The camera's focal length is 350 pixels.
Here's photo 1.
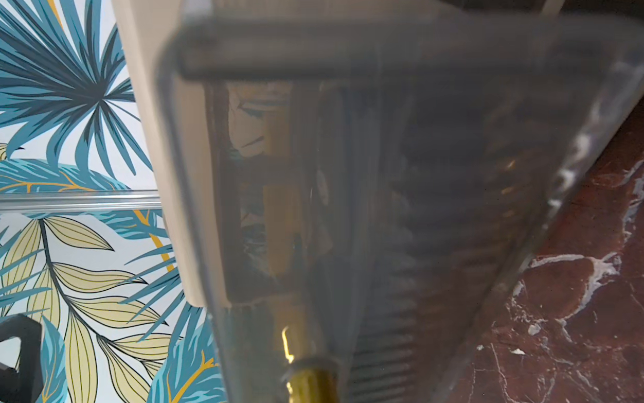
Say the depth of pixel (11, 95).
approx. 561 mm
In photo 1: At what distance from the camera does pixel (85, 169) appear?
approx. 738 mm
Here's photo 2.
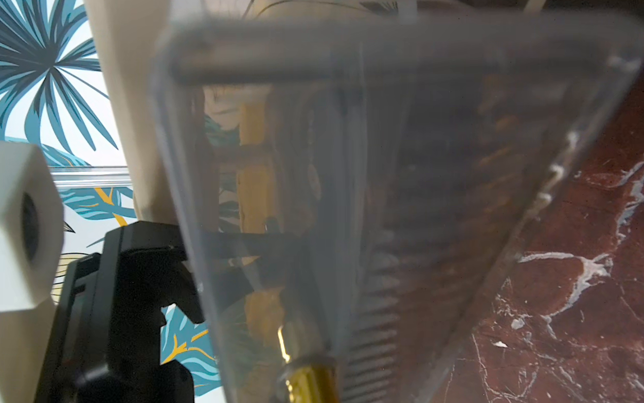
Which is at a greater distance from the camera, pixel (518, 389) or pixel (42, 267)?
pixel (518, 389)
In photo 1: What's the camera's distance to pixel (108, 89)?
approx. 579 mm
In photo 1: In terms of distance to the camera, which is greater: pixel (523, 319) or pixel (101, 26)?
pixel (101, 26)
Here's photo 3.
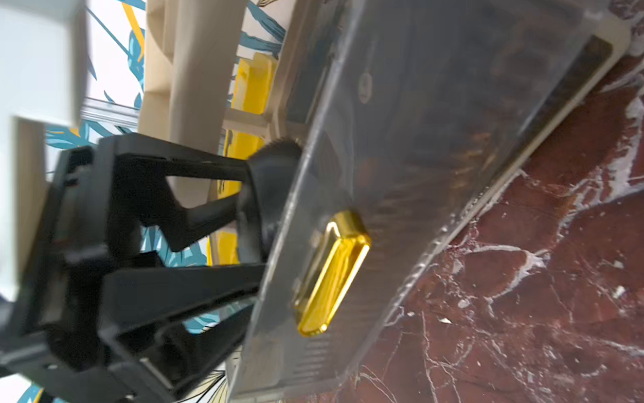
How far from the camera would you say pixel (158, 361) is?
approx. 123 mm
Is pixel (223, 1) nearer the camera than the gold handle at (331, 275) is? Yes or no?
no
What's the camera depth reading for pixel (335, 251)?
approx. 107 mm
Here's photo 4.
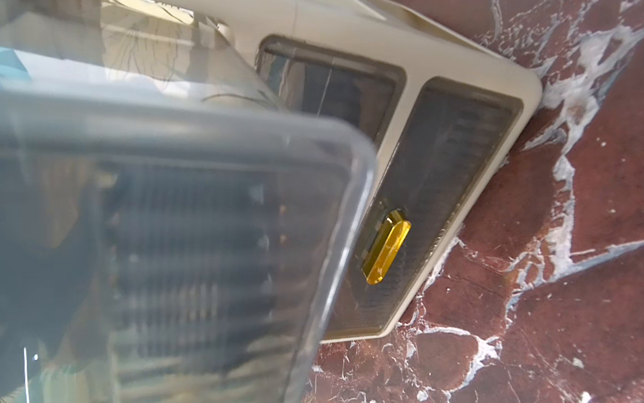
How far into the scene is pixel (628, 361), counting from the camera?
approx. 149 mm
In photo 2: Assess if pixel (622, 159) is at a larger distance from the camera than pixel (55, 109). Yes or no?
no
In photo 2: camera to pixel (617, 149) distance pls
approx. 204 mm
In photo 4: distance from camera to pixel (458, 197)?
approx. 218 mm
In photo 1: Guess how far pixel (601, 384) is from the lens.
approx. 216 mm
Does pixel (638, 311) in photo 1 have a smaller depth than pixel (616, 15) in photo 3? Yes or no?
yes
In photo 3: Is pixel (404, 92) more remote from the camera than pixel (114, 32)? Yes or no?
no
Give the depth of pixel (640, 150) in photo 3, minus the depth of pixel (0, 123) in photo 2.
-391 mm
